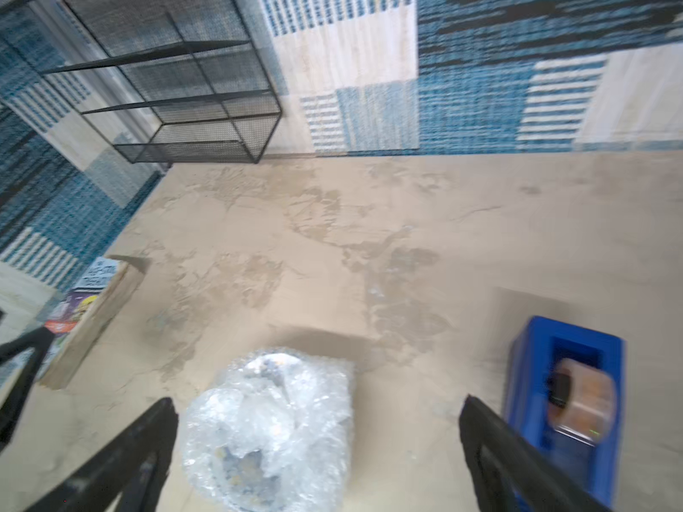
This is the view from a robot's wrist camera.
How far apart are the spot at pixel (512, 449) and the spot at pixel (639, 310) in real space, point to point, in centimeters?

Looks like 33.4 cm.

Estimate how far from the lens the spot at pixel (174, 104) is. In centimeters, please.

The spot at pixel (174, 104) sits about 58.1 cm away.

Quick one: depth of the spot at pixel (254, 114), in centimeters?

Close to 54.6 cm.

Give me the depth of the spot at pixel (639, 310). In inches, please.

The spot at pixel (639, 310) sits about 12.0 in away.

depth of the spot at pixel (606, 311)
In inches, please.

It's about 12.2 in away.

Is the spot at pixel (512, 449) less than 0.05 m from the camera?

No.

